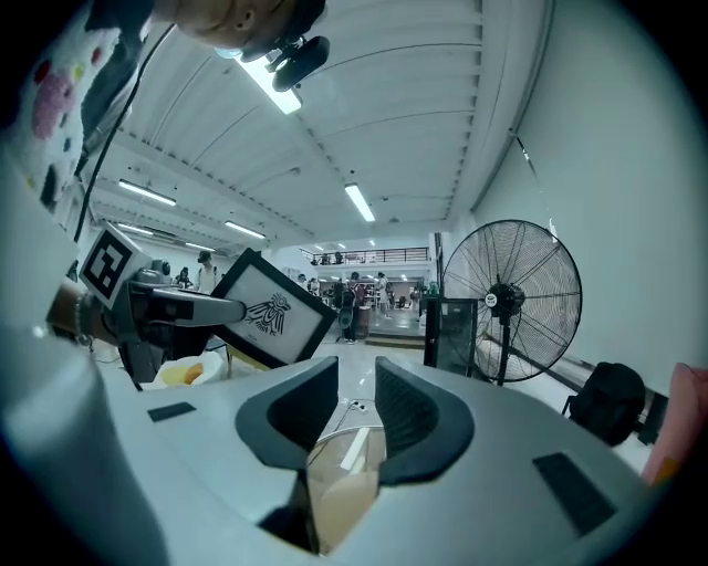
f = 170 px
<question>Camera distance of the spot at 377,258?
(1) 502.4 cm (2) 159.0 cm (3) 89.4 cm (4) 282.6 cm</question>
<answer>1</answer>
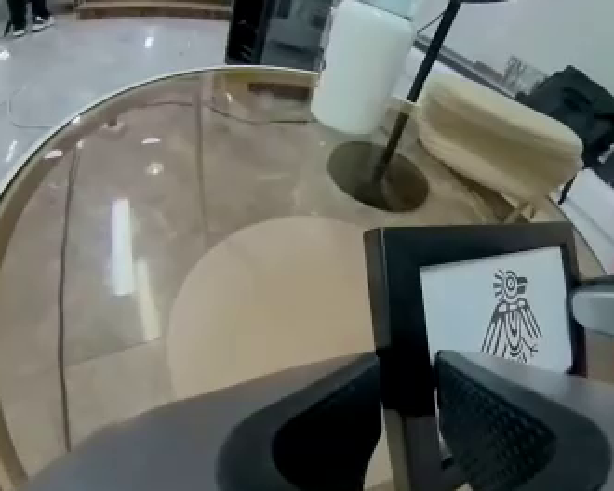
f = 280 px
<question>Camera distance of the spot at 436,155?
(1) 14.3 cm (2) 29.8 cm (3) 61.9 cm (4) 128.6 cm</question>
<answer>2</answer>
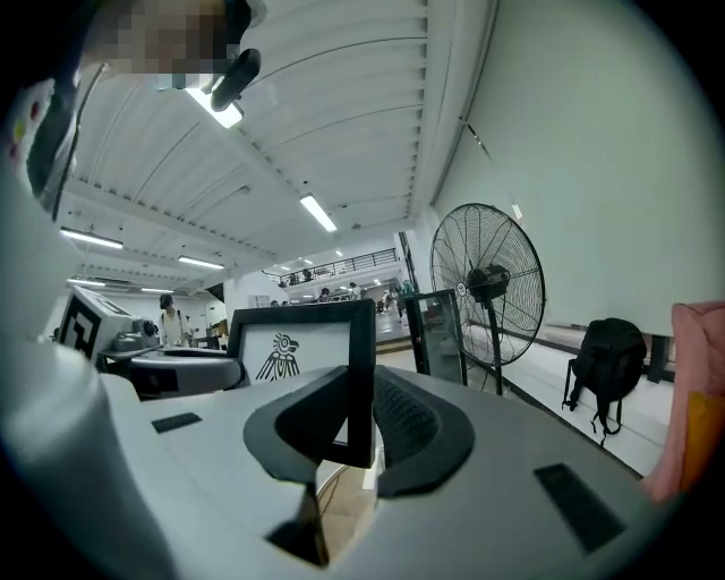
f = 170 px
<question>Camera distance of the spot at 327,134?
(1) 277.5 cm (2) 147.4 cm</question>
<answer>2</answer>
